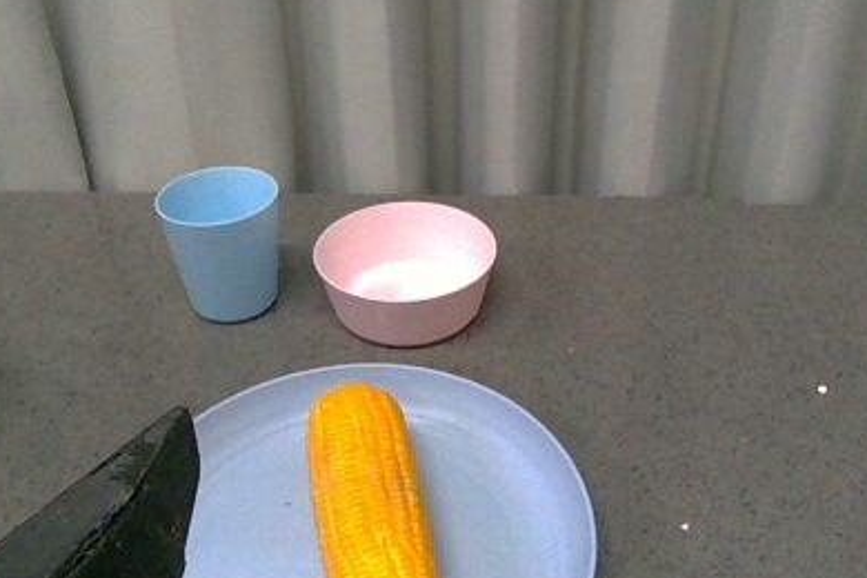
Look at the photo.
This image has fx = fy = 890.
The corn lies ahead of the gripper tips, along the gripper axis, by 19.1 centimetres.
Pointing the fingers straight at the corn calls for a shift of 5.1 centimetres left and 22.9 centimetres down.
